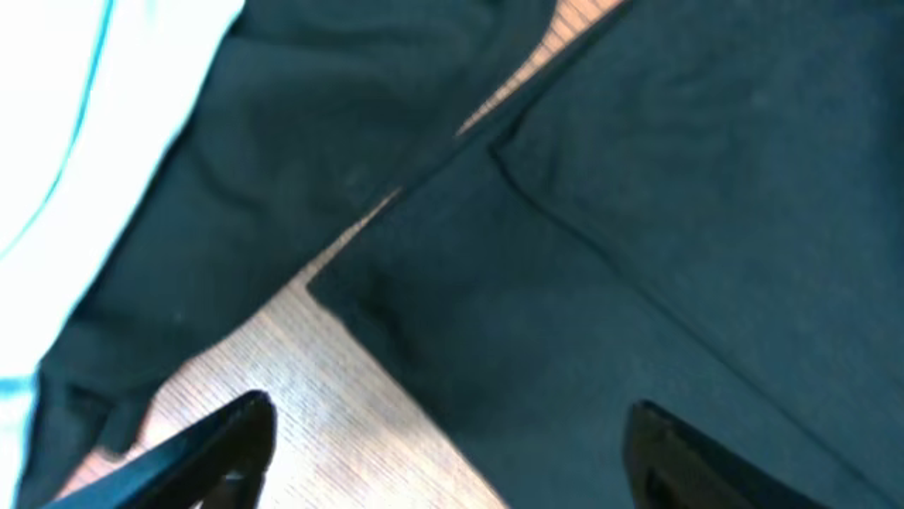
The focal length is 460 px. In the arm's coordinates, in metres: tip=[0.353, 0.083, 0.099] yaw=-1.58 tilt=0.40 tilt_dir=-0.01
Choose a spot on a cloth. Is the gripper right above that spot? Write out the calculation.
Cloth: pixel (108, 58)
Spot straight below the gripper: (452, 322)
Gap right in the picture: about -0.121 m
Gap up in the picture: about 0.098 m
Picture right, in the arm's axes = (cos(yaw), sin(yaw)) = (cos(-1.58), sin(-1.58)) = (-0.009, -1.000)
Picture up, in the arm's axes = (-sin(yaw), cos(yaw)) = (1.000, -0.009)
Move = gap right * picture right + gap up * picture up = -0.121 * (-0.009, -1.000) + 0.098 * (1.000, -0.009) = (0.099, 0.120) m
New position = tip + move = (0.353, 0.083) + (0.099, 0.120) = (0.452, 0.203) m
Length of the move = sqrt(0.099^2 + 0.120^2) = 0.156 m
Lined up (within 0.02 m)? 0.156 >= 0.02, so no
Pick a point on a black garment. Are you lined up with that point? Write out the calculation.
Black garment: pixel (641, 249)
Spot straight below the gripper: (452, 322)
Gap right in the picture: about 0.080 m
Gap up in the picture: about 0.032 m
Picture right, in the arm's axes = (cos(yaw), sin(yaw)) = (cos(-1.58), sin(-1.58)) = (-0.009, -1.000)
Picture up, in the arm's axes = (-sin(yaw), cos(yaw)) = (1.000, -0.009)
Move = gap right * picture right + gap up * picture up = 0.080 * (-0.009, -1.000) + 0.032 * (1.000, -0.009) = (0.031, -0.080) m
New position = tip + move = (0.353, 0.083) + (0.031, -0.080) = (0.384, 0.003) m
Length of the move = sqrt(0.031^2 + (-0.080)^2) = 0.086 m
Lined up (within 0.02 m)? 0.086 >= 0.02, so no
